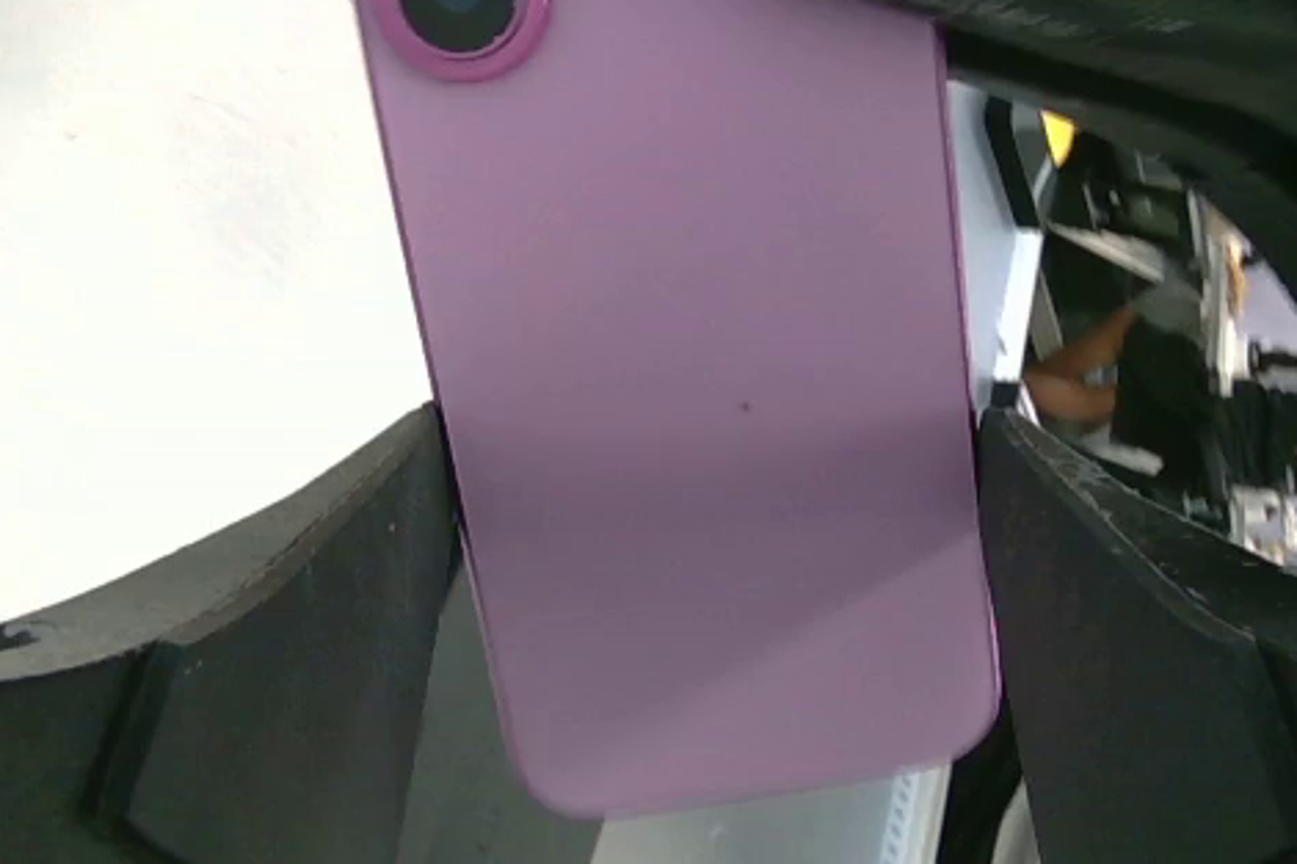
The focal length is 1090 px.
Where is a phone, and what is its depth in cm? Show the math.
Location: (674, 167)
Edges: (413, 283), (952, 217)
Size in the image = √((952 - 413)² + (283 - 217)²) = 543 px
True size ≈ 7.0 cm
Depth = focal length · true size / size in the image = 1090 · 7.0 / 543 = 14.1 cm
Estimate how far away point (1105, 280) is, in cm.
314.1
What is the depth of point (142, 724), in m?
0.067
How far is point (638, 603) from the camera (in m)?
0.150
